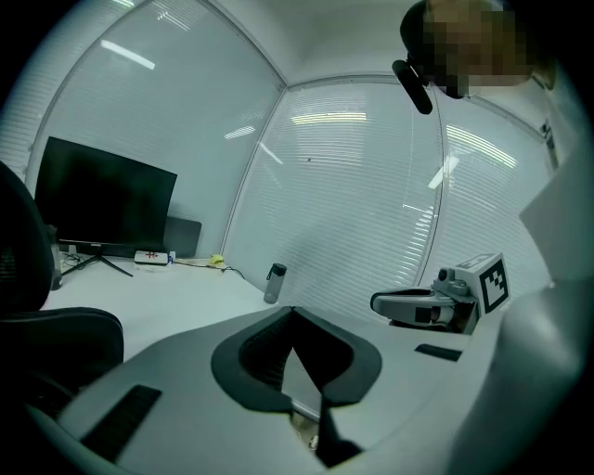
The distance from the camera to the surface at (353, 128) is 0.648 m.
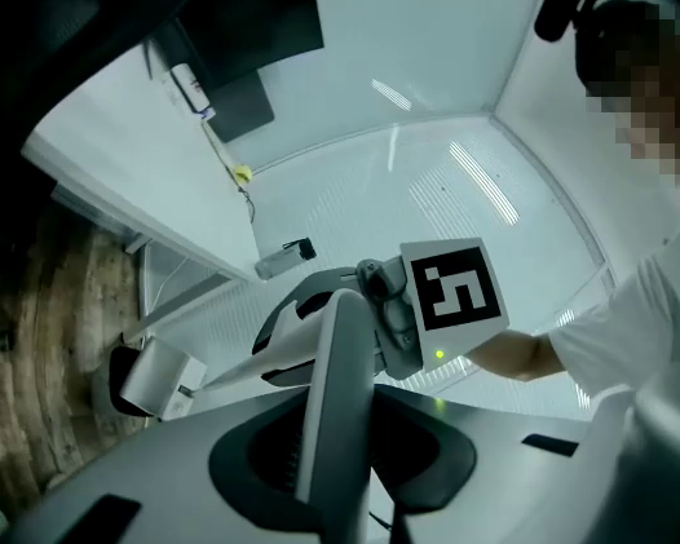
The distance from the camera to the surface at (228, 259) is 0.462 m.
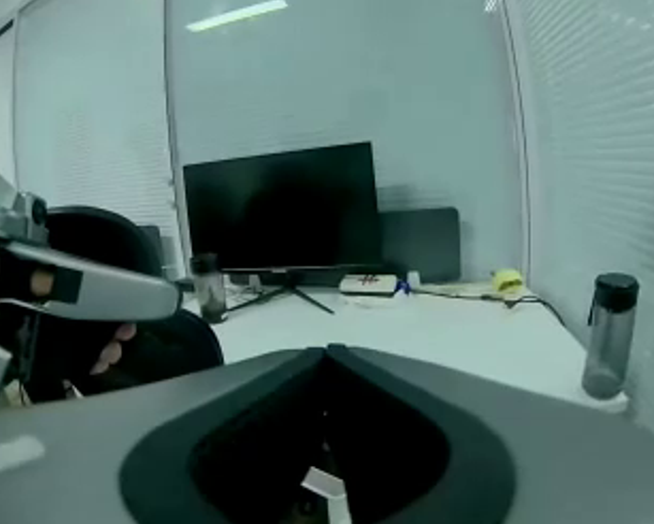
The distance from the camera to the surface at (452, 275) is 0.985 m.
